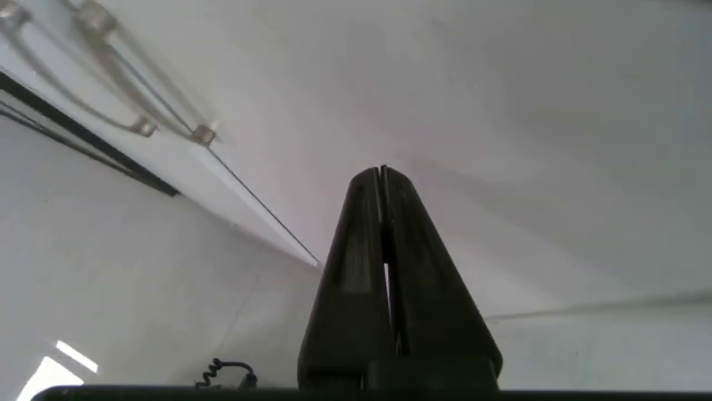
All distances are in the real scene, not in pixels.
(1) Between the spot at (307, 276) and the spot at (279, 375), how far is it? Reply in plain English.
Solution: They're about 22.9 cm apart.
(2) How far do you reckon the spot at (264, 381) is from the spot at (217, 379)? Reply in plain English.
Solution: Close to 11.1 cm.
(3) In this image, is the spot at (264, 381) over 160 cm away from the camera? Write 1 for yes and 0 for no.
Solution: 0
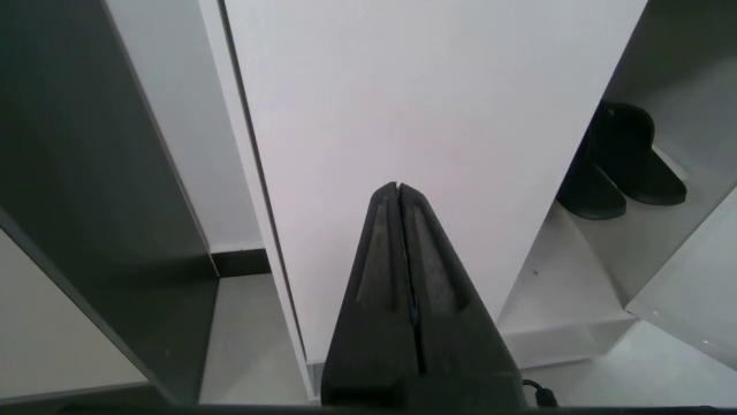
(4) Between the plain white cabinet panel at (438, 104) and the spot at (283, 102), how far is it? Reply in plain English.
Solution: They're about 11.2 cm apart.
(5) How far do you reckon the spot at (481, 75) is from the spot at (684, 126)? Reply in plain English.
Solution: Close to 38.2 cm.
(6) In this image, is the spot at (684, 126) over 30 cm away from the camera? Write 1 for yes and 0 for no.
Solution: 1
